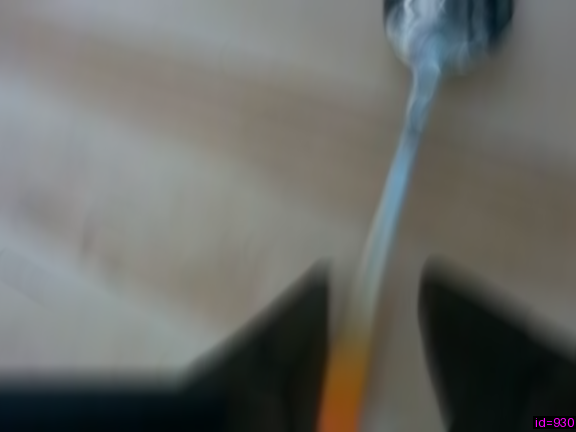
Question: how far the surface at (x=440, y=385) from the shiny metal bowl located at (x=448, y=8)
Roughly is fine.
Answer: My estimate is 4in.

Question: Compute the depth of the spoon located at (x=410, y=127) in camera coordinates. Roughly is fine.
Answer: Maybe 5in.

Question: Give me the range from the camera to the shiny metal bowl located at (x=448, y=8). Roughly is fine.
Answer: It's roughly 4in from the lens.

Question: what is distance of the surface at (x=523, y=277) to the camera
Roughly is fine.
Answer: It's about 4in away.

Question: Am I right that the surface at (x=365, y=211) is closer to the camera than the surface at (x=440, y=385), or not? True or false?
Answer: false

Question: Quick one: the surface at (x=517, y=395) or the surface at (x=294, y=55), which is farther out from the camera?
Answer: It's the surface at (x=294, y=55).

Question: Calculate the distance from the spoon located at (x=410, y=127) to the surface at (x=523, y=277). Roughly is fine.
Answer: Just about 2in.

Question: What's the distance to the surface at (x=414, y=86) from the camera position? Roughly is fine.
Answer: Roughly 5in from the viewpoint.

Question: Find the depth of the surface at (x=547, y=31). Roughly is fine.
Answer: 4in, roughly.

